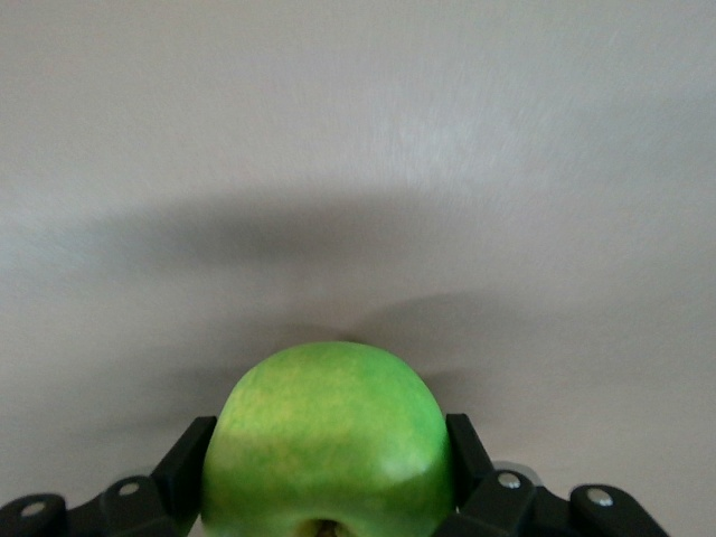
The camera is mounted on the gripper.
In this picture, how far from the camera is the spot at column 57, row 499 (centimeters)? 10.2 cm
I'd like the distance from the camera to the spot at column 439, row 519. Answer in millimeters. 116 mm
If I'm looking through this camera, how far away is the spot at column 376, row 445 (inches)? 4.5 in
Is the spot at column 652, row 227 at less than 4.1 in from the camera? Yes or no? no
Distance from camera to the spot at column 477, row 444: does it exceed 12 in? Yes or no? no
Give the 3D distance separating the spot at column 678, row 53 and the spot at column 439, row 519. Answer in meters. 0.186 m
